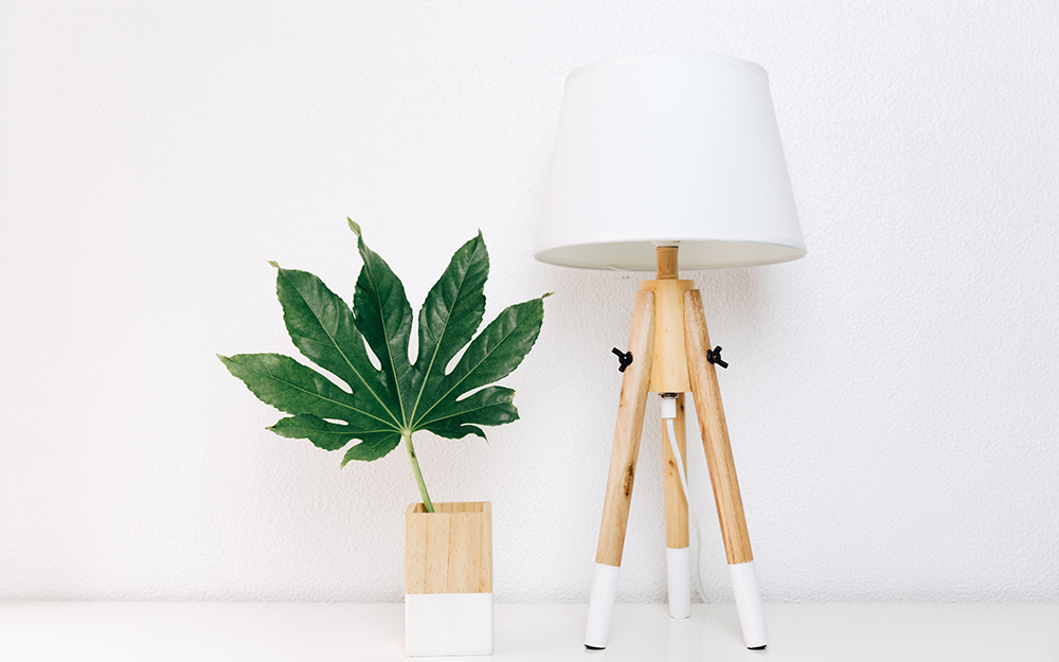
the wooden lamp leg located at (623, 471) measured length: 277 mm
estimated width of the wooden lamp leg located at (623, 471): 20 mm
longest side of the table lamp located at (648, 216): 414 mm
the green foliage located at (388, 341) measured width: 242 mm
width (the light wood grain vase located at (448, 579)): 66 mm
camera range to the light wood grain vase located at (448, 579): 753 mm
real length of the light wood grain vase located at (448, 579): 116 mm
